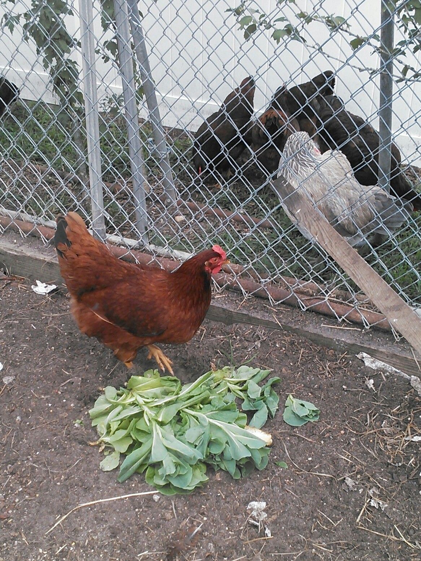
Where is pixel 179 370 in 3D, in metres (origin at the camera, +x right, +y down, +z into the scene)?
(-0.16, 0.47, 2.62)

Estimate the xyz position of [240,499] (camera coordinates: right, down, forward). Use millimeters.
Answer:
(116, 852, 1945)

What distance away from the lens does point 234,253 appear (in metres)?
3.47

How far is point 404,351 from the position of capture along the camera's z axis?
2.52m

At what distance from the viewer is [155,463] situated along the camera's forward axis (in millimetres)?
2014

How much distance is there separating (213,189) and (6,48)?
3600 mm

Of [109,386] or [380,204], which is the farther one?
[380,204]

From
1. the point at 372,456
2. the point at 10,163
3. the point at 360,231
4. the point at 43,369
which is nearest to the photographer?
the point at 372,456

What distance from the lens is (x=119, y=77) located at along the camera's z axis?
5840mm

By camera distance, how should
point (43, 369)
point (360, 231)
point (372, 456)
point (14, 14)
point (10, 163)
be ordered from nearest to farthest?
point (372, 456) < point (43, 369) < point (360, 231) < point (10, 163) < point (14, 14)

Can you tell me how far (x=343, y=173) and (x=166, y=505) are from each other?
2.71 meters

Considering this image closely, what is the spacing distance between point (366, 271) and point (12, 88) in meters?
4.96

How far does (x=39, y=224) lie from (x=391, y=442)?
257 centimetres

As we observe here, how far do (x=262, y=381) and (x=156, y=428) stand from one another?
641 mm

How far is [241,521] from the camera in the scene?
6.14 ft

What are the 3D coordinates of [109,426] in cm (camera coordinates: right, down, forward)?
(-44, 63, 216)

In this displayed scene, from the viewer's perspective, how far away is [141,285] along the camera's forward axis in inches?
95.2

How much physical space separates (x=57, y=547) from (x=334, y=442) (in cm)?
118

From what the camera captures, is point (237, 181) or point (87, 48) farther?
point (237, 181)

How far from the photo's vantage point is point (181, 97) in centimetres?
583

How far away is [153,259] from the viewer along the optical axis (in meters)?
3.14

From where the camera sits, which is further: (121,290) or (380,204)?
(380,204)

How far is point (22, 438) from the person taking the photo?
2.15 metres
